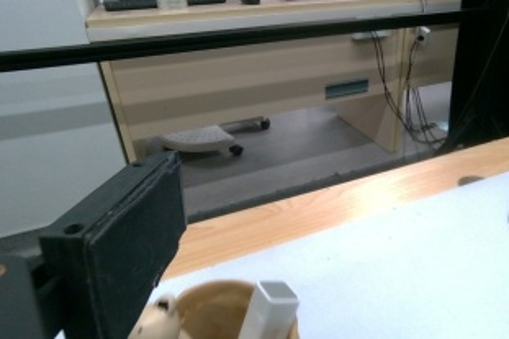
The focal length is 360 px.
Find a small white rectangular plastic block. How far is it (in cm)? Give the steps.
Location: (270, 316)
Opposite edges: (248, 306), (293, 321)
Size in the image = √((293 − 248)² + (321 − 306)²) = 47 px
Actual size ≈ 2.4 cm
Distance = focal length × actual size / size in the image = 360 × 2.4 / 47 = 18.4 cm
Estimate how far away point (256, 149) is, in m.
1.86
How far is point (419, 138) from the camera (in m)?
1.81
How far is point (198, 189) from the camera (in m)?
1.54
